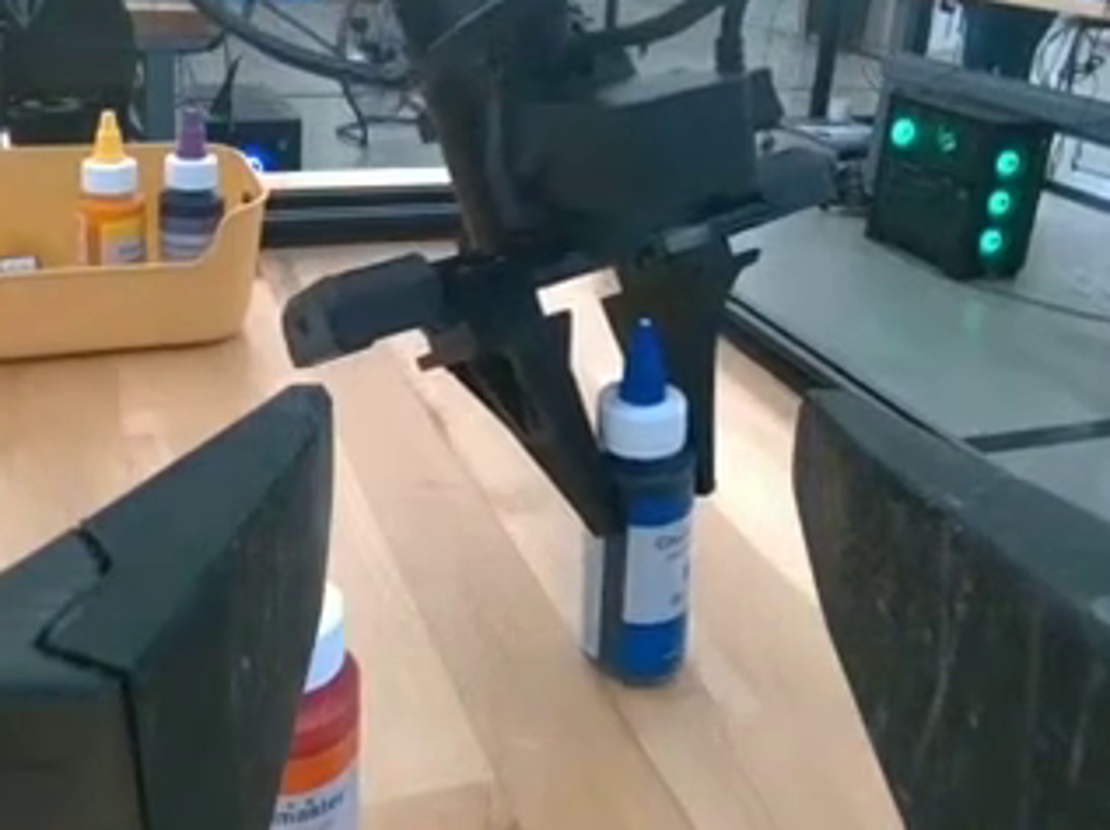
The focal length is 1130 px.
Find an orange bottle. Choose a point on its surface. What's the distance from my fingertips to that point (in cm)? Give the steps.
Where the fingertips would meet: at (564, 455), depth ≈ 10.9 cm
Orange bottle: at (110, 169), depth ≈ 57.5 cm
Ahead = object depth - fingertip depth = 57.5 - 10.9 = 46.6 cm
Right of the fingertips ≈ -18.6 cm
Down from the fingertips ≈ -6.6 cm
Straight-line distance = √(ahead² + right² + down²) = √(46.6² + (-18.6)² + (-6.6)²) = 50.6 cm
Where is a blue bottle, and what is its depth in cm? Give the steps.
Position in the image: (639, 562)
Edges: (631, 680), (651, 327)
Apparent size = √((651 - 631)² + (680 - 327)²) = 354 px
Actual size ≈ 11.5 cm
Depth = focal length × actual size / apparent size = 1130 × 11.5 / 354 = 36.7 cm
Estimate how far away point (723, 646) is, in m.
0.388
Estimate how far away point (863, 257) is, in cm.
363.8
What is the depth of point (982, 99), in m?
3.445
